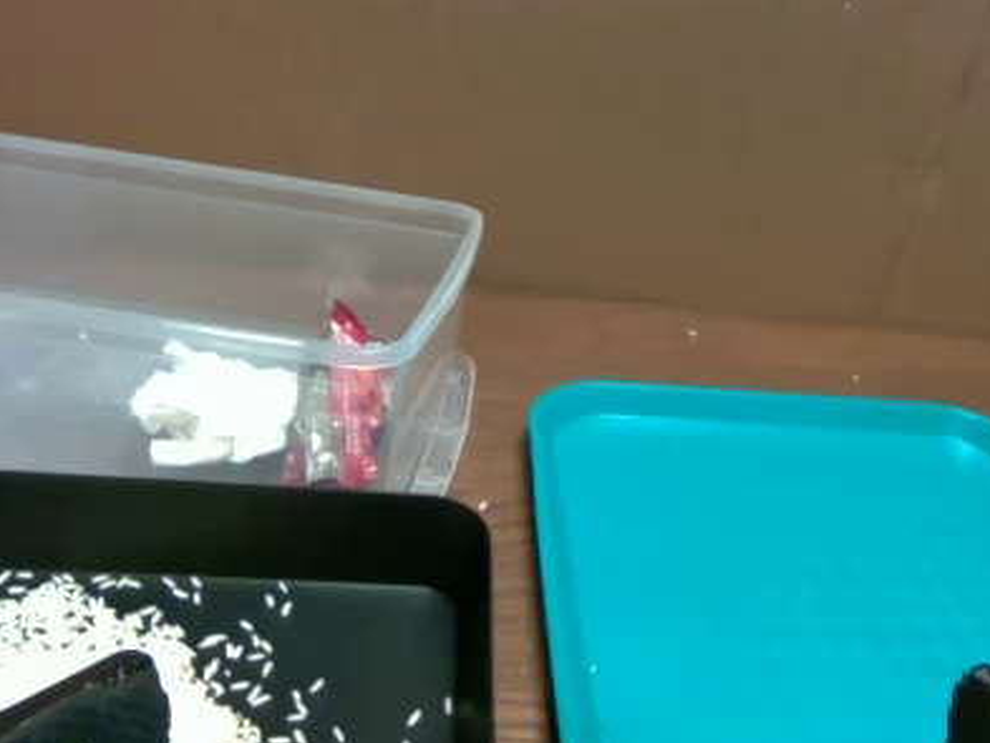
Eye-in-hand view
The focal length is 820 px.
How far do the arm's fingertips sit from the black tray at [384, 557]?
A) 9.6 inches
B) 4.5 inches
A) 9.6 inches
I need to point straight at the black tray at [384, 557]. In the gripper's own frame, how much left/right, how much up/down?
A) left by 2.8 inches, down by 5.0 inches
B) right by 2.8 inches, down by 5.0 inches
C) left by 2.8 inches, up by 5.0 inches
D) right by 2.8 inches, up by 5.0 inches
A) left by 2.8 inches, down by 5.0 inches
